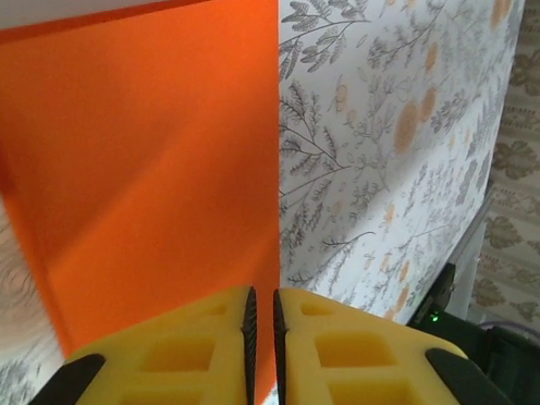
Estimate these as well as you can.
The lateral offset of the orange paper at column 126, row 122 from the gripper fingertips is 34 mm to the left.
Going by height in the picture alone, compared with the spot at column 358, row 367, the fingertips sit higher.
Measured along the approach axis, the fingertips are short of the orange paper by 28 mm.
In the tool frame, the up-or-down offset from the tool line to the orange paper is 32 mm up.
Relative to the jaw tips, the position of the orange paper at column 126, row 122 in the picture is higher.
